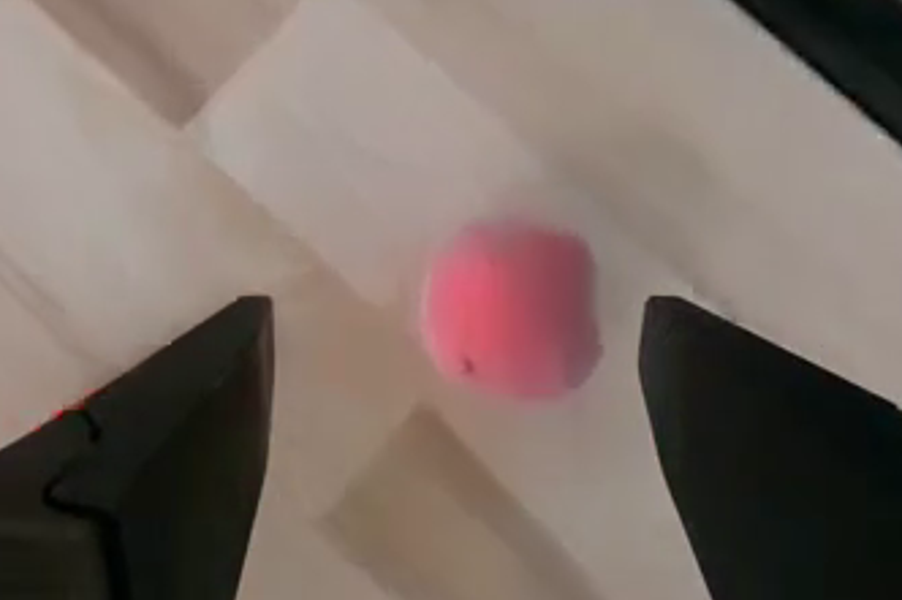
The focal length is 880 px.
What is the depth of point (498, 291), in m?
0.15
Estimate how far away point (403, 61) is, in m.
0.18
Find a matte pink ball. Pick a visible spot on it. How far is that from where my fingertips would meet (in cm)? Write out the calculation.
Where the fingertips would meet: pixel (476, 343), depth ~ 11.0 cm
Matte pink ball: pixel (512, 335), depth ~ 14.9 cm
Ahead = object depth - fingertip depth = 14.9 - 11.0 = 3.9 cm
Right of the fingertips ~ 1.0 cm
Down from the fingertips ~ 0.6 cm
Distance = sqrt(ahead**2 + right**2 + down**2) = sqrt(3.9**2 + 1.0**2 + 0.6**2) = 4.1 cm
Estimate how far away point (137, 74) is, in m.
0.17
